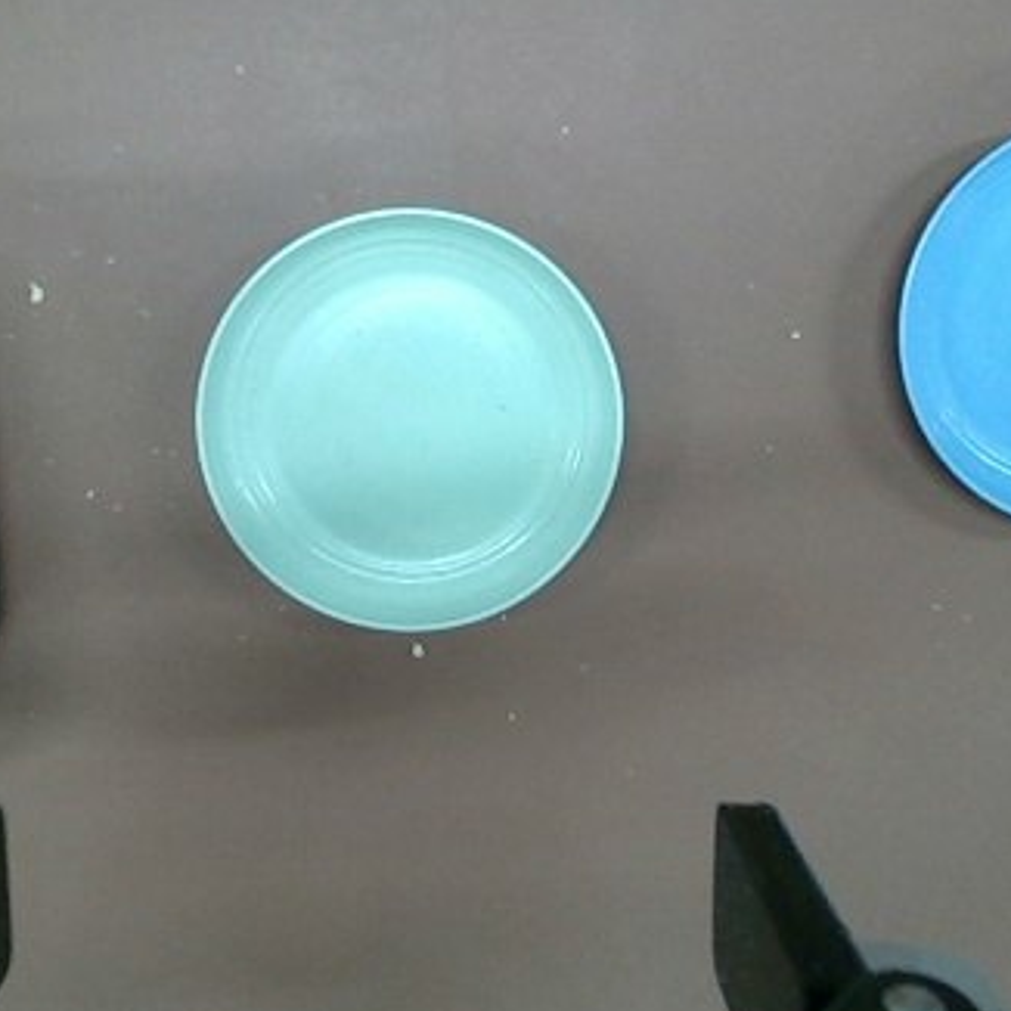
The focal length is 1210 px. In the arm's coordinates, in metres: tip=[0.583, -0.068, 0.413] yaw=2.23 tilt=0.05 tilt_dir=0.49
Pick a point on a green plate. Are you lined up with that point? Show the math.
Green plate: at (407, 392)
Spot straight below the gripper: (426, 391)
Error right in the image ≈ -0.009 m
Error up in the image ≈ 0.000 m
Image right, in the arm's axes = (cos(yaw), sin(yaw)) = (cos(2.23), sin(2.23)) = (-0.612, 0.790)
Image up, in the arm's axes = (-sin(yaw), cos(yaw)) = (-0.790, -0.612)
Move = error right × image right + error up × image up = -0.009 × (-0.612, 0.790) + 0.000 × (-0.790, -0.612) = (0.006, -0.007) m
Goal = tip + move = (0.583, -0.068) + (0.006, -0.007) = (0.589, -0.075) m
Length of the move = √(0.006² + (-0.007)²) = 0.009 m
Lined up (within 0.02 m)? 0.009 < 0.02, so yes
